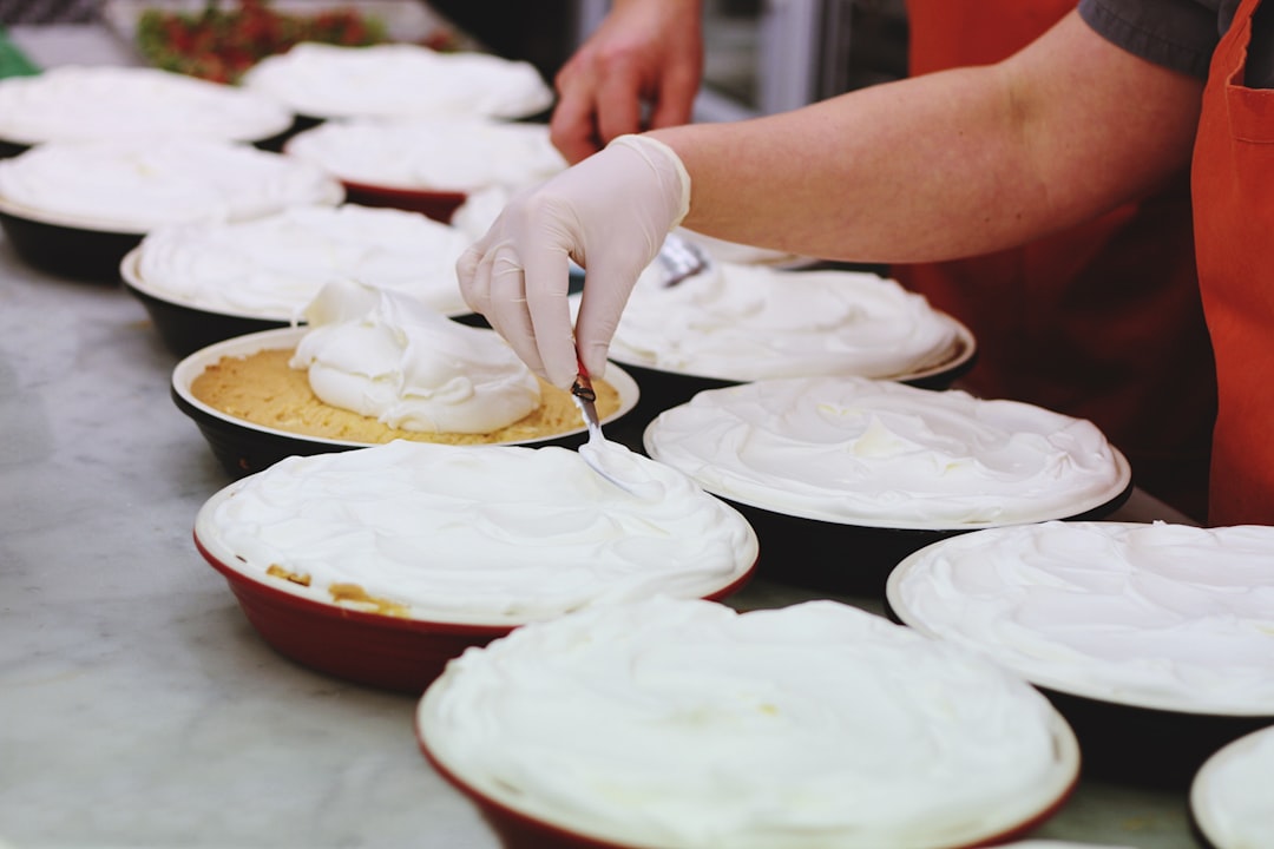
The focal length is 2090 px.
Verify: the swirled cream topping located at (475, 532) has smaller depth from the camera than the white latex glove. yes
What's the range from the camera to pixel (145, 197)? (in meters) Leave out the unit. 1.427
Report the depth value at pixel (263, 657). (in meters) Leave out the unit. 0.922
